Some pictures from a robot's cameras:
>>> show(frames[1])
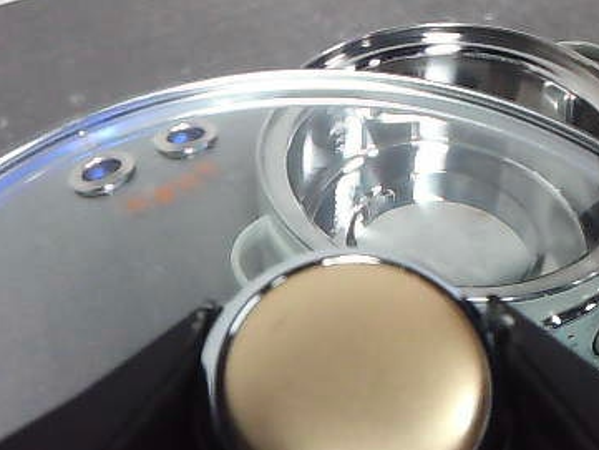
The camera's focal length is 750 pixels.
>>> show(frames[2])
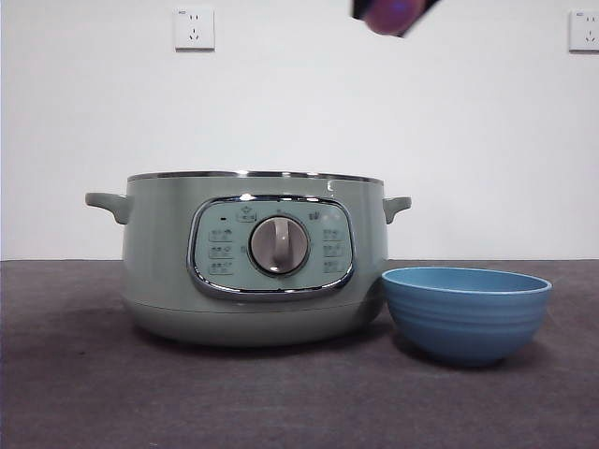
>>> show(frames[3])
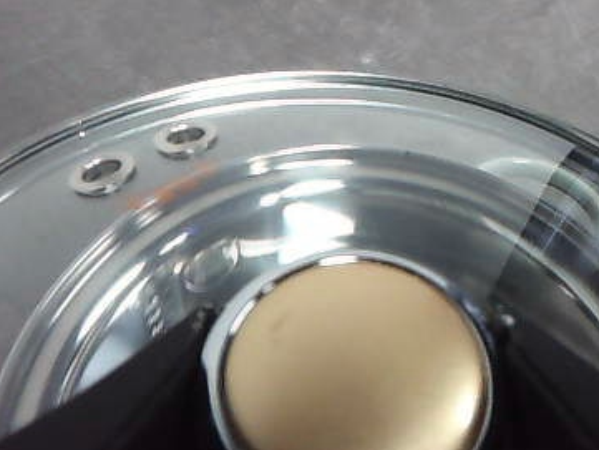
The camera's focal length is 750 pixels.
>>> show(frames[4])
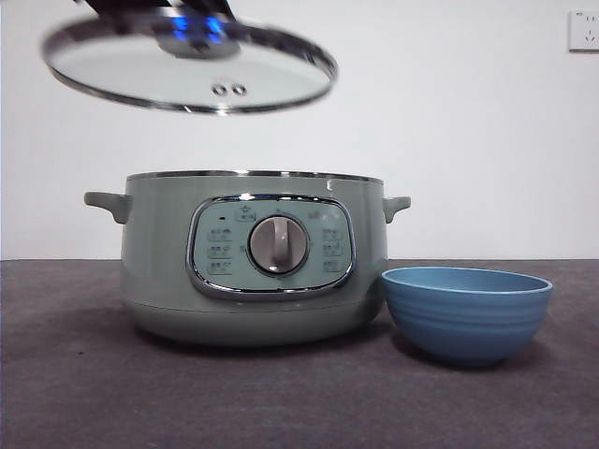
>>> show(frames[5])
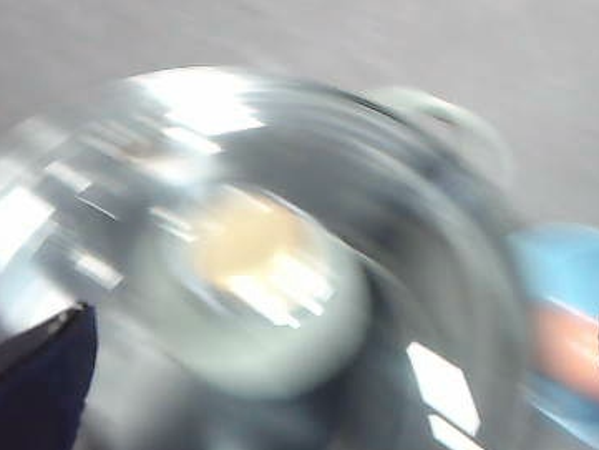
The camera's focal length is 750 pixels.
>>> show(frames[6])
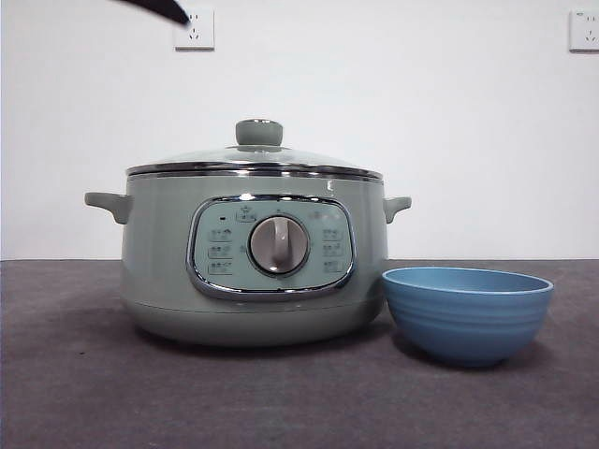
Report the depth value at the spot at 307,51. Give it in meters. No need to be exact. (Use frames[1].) Roughly 0.73 m
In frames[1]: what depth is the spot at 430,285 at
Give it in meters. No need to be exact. Roughly 0.11 m
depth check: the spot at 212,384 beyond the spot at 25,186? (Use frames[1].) No
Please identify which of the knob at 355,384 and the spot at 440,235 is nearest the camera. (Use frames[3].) The knob at 355,384
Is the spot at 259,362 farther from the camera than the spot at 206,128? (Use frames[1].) No
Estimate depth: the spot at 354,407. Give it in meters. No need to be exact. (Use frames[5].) Roughly 0.34 m
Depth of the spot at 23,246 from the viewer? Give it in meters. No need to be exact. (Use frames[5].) Roughly 0.32 m
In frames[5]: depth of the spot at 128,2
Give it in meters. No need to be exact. Roughly 0.55 m
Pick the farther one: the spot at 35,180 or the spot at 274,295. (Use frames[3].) The spot at 35,180
